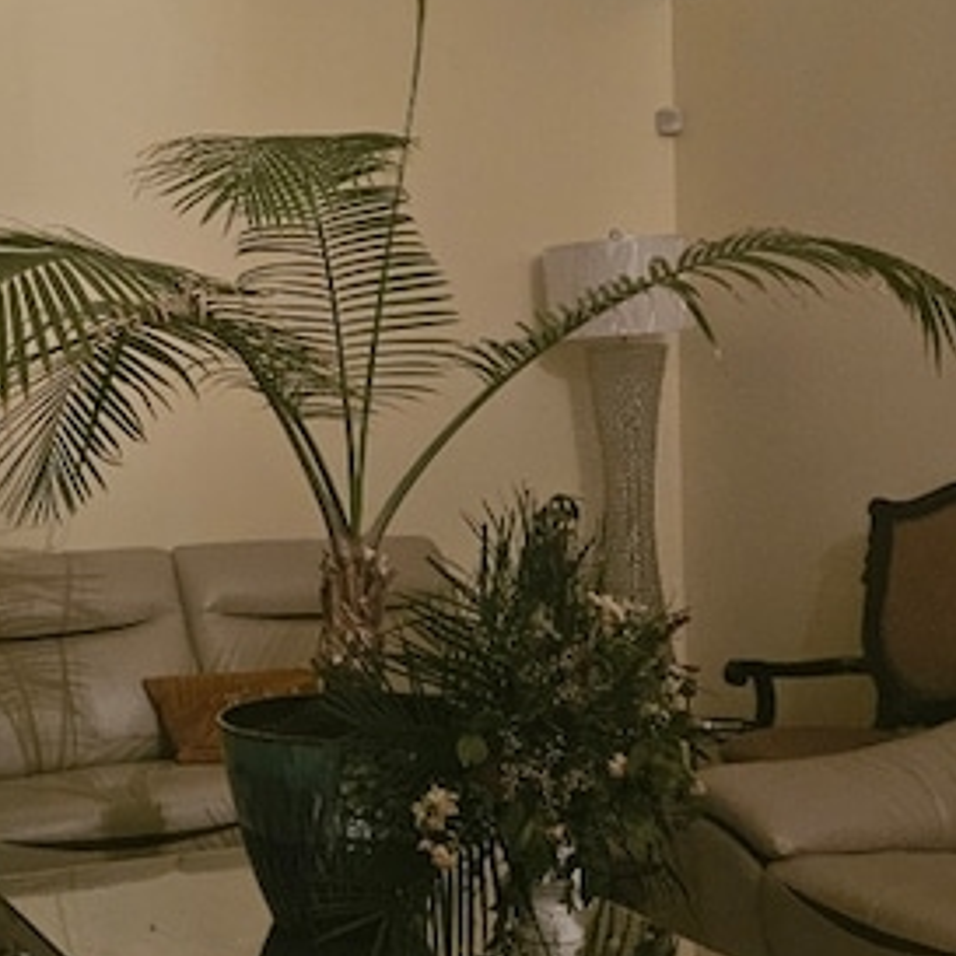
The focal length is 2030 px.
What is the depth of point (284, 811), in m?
3.139
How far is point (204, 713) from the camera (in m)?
4.555
